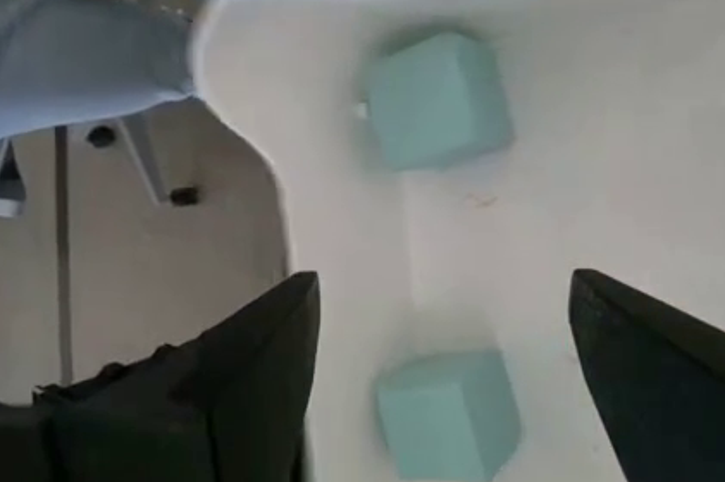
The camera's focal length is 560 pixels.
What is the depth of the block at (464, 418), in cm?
17.7
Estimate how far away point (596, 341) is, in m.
0.094
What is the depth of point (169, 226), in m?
1.427
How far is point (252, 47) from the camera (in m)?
0.136
